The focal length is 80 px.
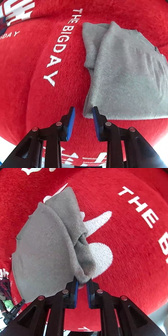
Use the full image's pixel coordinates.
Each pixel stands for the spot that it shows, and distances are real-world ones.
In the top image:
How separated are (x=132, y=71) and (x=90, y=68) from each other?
0.086m

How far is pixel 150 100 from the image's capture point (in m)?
0.131

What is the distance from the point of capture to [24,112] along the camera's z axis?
13.1 cm

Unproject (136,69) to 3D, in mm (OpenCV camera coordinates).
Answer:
(110, -33, 141)

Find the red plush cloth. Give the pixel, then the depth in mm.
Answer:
(25, 77), 144 mm

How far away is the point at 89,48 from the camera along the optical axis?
16.0cm

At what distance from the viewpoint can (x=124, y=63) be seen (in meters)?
0.143

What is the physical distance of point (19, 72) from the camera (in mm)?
134

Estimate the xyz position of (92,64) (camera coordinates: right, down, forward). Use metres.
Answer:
(0.016, -0.038, 0.151)

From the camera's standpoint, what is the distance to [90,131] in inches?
5.29

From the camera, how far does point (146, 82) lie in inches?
5.40

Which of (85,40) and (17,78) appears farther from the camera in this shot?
(85,40)

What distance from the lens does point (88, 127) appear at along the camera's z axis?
5.34 inches

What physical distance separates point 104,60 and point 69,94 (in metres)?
0.094

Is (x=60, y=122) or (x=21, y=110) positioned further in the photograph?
(x=21, y=110)

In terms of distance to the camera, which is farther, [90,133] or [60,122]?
[90,133]

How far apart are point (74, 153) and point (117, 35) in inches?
11.86

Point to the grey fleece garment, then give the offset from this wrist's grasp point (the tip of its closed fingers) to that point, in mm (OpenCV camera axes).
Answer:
[128, 72], offset (87, -64, 8)

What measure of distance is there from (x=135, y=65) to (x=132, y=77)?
0.109 ft
